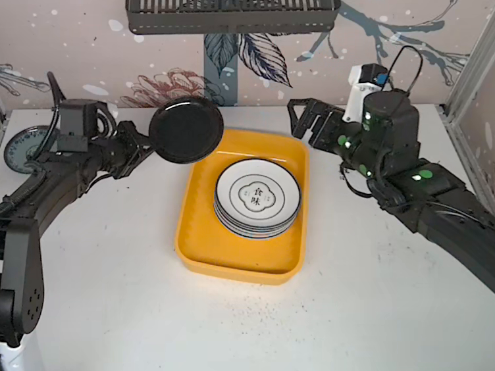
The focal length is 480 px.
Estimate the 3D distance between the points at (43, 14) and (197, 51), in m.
0.359
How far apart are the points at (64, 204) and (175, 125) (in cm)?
34.1
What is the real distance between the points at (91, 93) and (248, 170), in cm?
46.4
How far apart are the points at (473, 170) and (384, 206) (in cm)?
72.4
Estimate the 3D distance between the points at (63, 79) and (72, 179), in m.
0.574
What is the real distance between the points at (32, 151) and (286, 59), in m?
0.652
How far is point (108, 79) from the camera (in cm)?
120.1
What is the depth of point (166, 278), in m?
0.941
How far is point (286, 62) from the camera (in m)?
1.178
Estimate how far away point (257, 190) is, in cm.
101.8
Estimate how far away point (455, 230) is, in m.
0.529
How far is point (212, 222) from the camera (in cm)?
100.9
